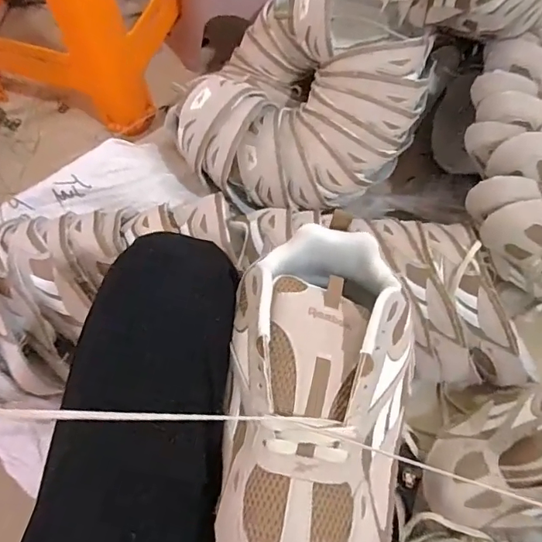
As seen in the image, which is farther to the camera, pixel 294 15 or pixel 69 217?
pixel 294 15

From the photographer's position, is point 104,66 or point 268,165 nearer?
point 268,165

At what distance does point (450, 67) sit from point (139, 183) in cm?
62.1

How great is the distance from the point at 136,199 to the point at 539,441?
621 millimetres

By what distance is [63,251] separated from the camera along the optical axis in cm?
54.3

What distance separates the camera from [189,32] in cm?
88.1

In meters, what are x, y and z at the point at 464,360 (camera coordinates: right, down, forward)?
(0.259, 0.118, 0.643)

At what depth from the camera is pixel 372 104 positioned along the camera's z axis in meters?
0.65

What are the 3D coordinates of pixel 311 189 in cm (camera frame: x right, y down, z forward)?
(5.9, -12.0, 67.8)

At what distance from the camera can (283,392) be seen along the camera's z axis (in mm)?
309

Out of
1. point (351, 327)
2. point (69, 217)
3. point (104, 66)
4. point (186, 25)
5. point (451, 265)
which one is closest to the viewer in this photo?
point (351, 327)

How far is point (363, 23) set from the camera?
2.463ft

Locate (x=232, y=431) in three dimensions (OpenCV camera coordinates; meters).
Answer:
(-0.026, 0.107, 0.323)

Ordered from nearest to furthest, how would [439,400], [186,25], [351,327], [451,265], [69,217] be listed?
1. [351,327]
2. [69,217]
3. [451,265]
4. [439,400]
5. [186,25]

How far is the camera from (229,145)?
63.9 cm

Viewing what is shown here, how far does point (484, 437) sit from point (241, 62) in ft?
2.24

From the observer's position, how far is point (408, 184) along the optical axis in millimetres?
824

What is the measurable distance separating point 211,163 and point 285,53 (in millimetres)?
247

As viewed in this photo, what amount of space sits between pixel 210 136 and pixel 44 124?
442 millimetres

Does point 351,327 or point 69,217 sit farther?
point 69,217

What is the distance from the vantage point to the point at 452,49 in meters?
0.86

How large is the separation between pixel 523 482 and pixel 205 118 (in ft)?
2.00

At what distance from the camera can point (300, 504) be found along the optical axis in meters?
0.28
